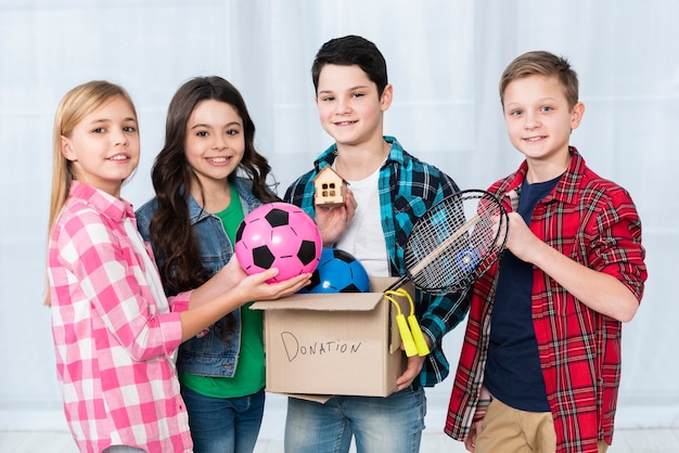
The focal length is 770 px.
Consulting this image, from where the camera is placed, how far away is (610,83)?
11.0 feet

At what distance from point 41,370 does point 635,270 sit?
9.69 ft

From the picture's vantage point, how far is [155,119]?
11.4 ft

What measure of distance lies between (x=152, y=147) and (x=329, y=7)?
1.02 m

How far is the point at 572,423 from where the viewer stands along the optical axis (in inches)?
65.9

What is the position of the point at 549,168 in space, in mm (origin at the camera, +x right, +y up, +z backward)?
(490, 135, -1794)

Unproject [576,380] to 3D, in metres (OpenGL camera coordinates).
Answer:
(0.52, -0.34, -1.67)

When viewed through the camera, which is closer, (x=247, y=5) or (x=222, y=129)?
(x=222, y=129)

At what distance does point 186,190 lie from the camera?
6.37 ft

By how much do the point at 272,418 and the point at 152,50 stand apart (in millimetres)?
1765

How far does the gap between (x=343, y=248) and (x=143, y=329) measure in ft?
1.87

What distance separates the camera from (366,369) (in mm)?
1620

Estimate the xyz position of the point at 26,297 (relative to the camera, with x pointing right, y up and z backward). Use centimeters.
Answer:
(-149, -34, -367)

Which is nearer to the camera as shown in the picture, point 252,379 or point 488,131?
point 252,379

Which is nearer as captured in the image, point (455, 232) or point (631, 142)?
point (455, 232)

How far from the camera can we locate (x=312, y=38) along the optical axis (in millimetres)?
3359

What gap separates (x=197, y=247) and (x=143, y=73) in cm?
183

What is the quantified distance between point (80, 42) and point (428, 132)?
5.33 feet

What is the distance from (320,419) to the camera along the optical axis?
1.92 meters

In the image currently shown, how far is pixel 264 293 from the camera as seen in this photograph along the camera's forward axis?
163 centimetres

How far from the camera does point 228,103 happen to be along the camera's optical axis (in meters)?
1.96
